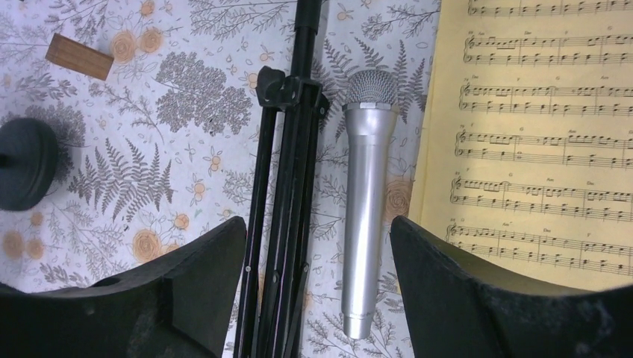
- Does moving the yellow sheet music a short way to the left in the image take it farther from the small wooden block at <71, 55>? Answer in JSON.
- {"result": "no"}
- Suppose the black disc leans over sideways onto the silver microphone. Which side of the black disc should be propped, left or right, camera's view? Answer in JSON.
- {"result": "right"}
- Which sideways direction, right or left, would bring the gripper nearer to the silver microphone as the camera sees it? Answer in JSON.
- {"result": "right"}
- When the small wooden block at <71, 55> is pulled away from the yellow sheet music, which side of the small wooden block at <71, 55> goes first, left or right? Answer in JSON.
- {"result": "left"}
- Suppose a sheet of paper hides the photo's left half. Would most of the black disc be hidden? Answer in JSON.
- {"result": "yes"}
